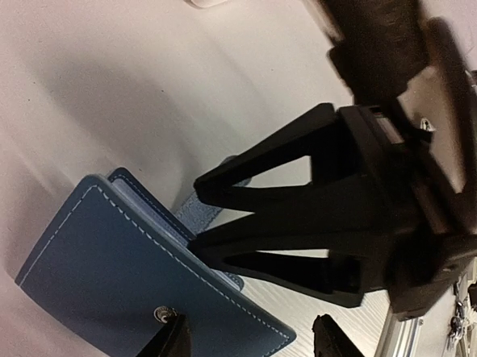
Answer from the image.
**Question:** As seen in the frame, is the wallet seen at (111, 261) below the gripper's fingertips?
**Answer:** No.

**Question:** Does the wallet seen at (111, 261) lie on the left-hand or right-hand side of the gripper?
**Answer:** Going by the photo, left.

